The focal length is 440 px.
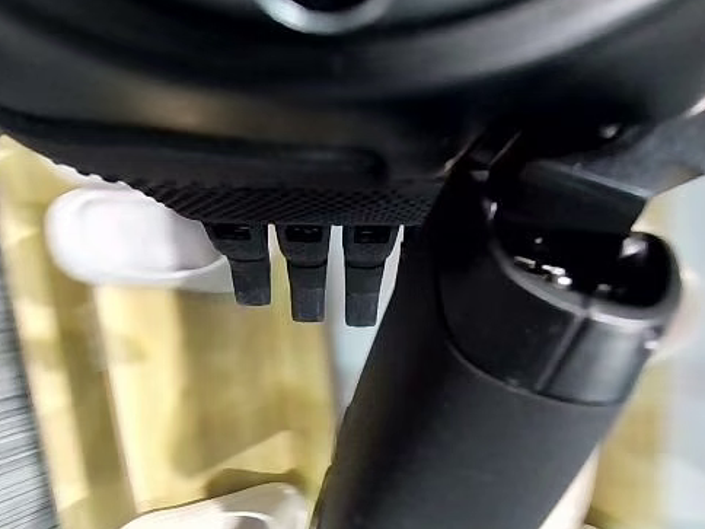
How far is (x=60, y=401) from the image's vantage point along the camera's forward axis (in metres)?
0.519

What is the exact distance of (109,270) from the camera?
1.265ft

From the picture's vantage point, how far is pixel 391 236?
12.8 centimetres

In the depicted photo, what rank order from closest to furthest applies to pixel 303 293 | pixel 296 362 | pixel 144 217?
pixel 303 293 < pixel 144 217 < pixel 296 362

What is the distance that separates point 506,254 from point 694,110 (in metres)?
0.026

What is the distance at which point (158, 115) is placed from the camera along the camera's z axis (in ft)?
0.179

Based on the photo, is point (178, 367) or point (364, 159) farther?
point (178, 367)

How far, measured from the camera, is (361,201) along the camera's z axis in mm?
87

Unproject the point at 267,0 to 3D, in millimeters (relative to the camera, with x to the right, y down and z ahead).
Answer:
(-8, -25, 46)

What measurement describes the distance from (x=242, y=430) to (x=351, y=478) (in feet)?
1.707

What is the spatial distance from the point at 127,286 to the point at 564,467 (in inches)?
17.28

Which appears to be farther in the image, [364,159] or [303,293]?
[303,293]

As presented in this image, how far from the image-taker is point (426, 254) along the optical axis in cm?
6.3

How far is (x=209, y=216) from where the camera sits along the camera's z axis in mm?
93

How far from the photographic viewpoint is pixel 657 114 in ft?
0.171

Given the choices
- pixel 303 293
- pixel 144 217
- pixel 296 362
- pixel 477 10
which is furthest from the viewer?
pixel 296 362

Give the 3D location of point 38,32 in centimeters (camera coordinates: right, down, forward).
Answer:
(-3.3, -2.4, 4.8)

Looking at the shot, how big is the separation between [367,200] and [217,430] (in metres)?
0.497

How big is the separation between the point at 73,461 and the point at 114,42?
623 millimetres

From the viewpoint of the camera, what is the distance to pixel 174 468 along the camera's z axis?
1.467 ft

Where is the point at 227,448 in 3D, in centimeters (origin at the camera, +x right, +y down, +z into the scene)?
(-15.0, 22.2, 51.3)

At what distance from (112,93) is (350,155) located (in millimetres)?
29

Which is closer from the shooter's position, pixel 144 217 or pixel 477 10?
pixel 477 10
